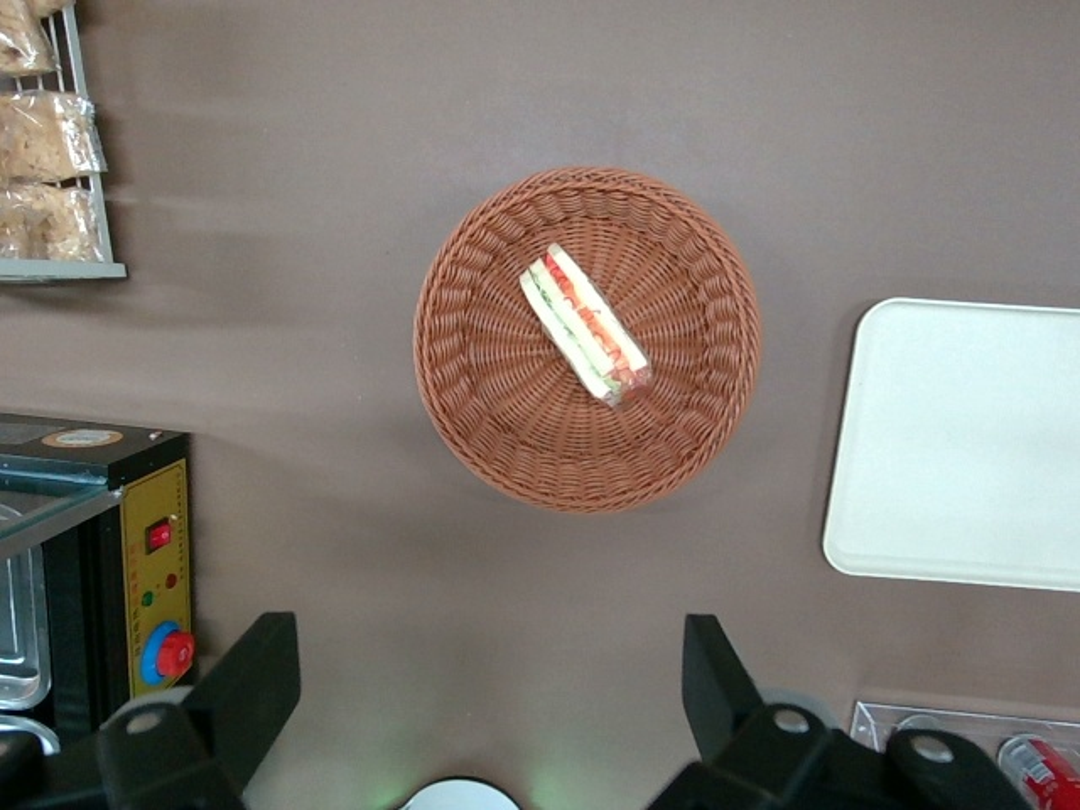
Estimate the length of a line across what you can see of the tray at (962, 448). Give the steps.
True size ≈ 26.8 cm
Edges: (949, 580), (967, 302)
Apparent size = √((967 - 949)² + (580 - 302)²) = 279 px
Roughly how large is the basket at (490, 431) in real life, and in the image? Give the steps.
True size ≈ 29.2 cm
Edges: (414, 340), (760, 340)
Apparent size = 760 - 414 = 346 px
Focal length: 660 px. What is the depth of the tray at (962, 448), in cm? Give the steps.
Distance from the camera = focal length · true size / apparent size = 660 · 26.8 / 279 = 63.4 cm
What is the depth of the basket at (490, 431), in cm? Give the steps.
Distance from the camera = focal length · true size / apparent size = 660 · 29.2 / 346 = 55.7 cm
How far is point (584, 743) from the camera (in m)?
0.697
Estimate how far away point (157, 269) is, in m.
0.617
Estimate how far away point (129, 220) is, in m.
0.609
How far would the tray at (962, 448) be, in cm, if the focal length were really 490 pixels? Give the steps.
Distance from the camera = focal length · true size / apparent size = 490 · 26.8 / 279 = 47.1 cm
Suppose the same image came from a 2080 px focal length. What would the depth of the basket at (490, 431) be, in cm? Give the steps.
Distance from the camera = focal length · true size / apparent size = 2080 · 29.2 / 346 = 175.5 cm
